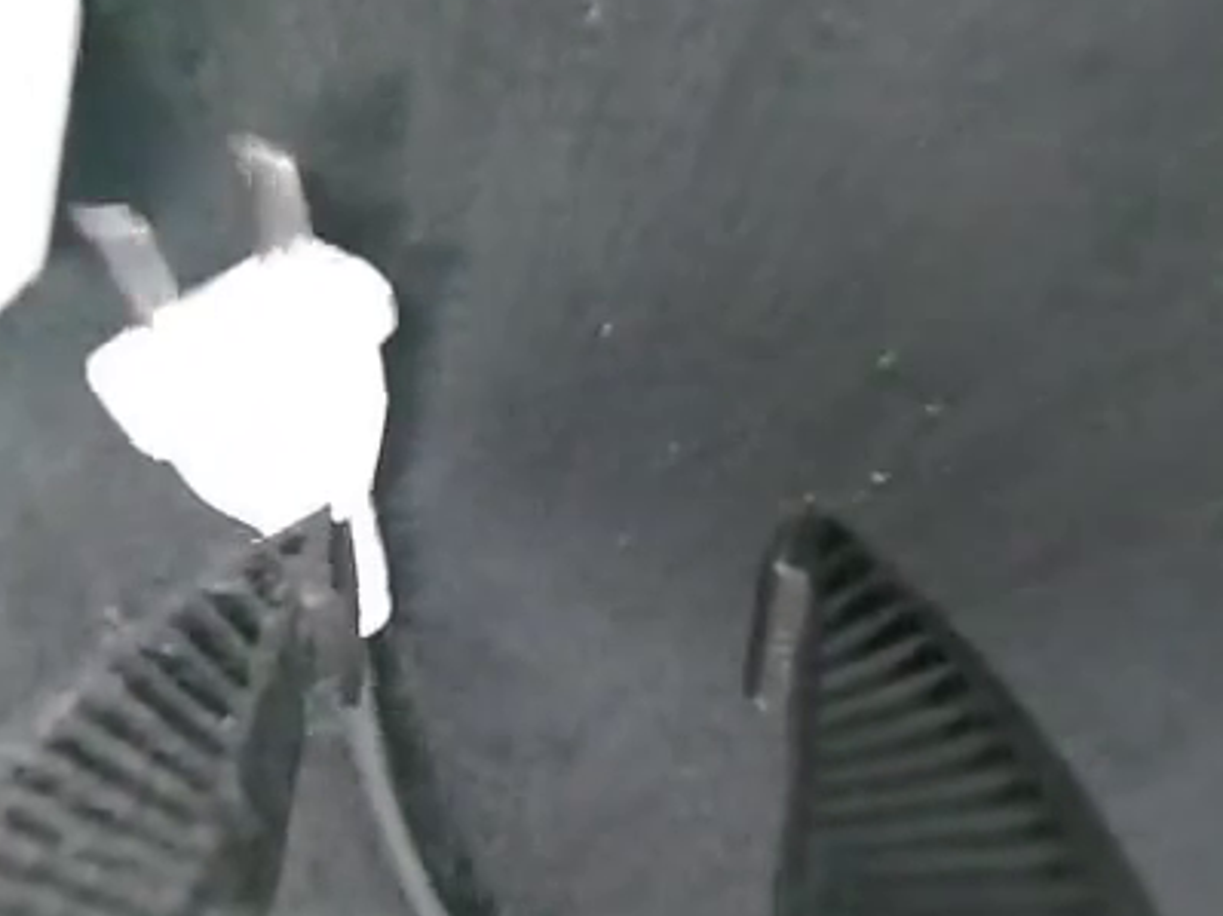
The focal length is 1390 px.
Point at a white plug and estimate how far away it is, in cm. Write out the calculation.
Position in the image: (243, 378)
Endpoints: (173, 464), (392, 291)
Size in pixels = sqrt((392 - 173)^2 + (464 - 291)^2) = 279 px
Actual size: about 2.6 cm
Distance from the camera = focal length * actual size / size in pixels = 1390 * 2.6 / 279 = 13.0 cm
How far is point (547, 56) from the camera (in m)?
0.117
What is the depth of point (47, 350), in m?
0.129
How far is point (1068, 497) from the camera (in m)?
0.133
